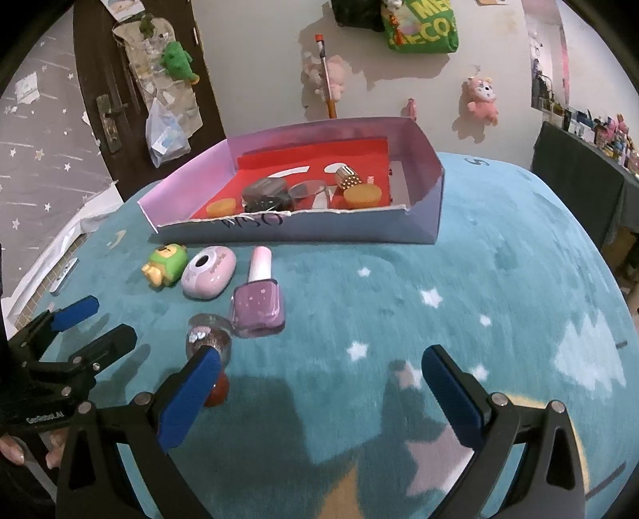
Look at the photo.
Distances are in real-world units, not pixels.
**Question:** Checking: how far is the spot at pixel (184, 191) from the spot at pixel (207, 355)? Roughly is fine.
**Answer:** ~29 cm.

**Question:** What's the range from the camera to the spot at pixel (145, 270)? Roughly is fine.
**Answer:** ~19 cm.

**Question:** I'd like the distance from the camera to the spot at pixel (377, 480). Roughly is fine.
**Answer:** ~8 cm.

